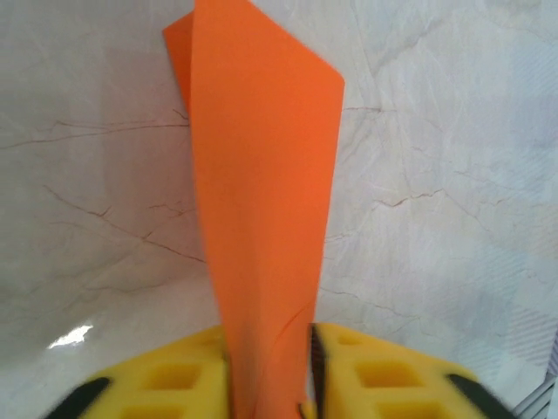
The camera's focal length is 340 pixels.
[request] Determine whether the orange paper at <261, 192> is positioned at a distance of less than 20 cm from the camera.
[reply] yes
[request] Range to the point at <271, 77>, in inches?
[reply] roughly 4.8 in
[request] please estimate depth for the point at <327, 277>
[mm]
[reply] roughly 164 mm
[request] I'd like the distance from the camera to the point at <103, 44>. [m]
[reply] roughly 0.092 m
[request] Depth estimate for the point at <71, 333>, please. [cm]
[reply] roughly 10.0 cm
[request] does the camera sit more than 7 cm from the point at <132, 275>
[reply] yes
